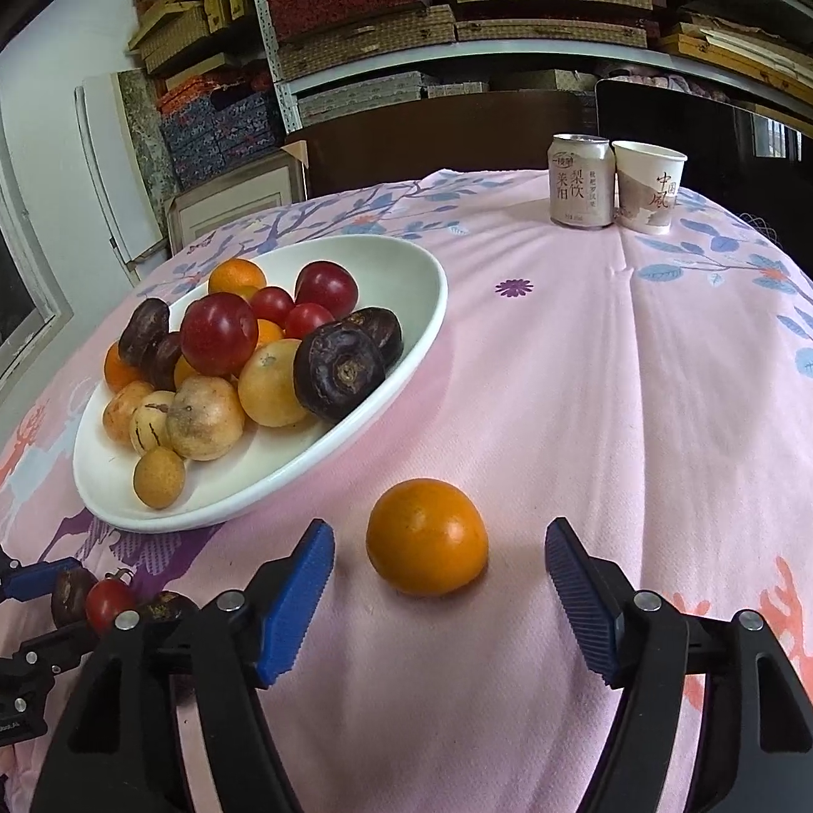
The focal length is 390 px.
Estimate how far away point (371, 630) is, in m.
0.116
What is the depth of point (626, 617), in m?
0.068
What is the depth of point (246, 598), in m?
0.072
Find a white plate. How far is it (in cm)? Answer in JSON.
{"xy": [399, 275], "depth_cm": 22.8}
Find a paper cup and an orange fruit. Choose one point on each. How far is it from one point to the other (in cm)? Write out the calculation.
Paper cup: pixel (649, 173), depth: about 24.6 cm
Orange fruit: pixel (426, 537), depth: about 10.5 cm
Offset across the image: about 31.2 cm
Depth offset = 24.6 - 10.5 = 14.1 cm
Straight-line distance = sqrt(offset across the image^2 + depth offset^2) = sqrt(31.2^2 + 14.1^2) = 34.2 cm
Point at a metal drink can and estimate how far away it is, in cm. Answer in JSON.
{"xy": [583, 162], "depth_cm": 26.3}
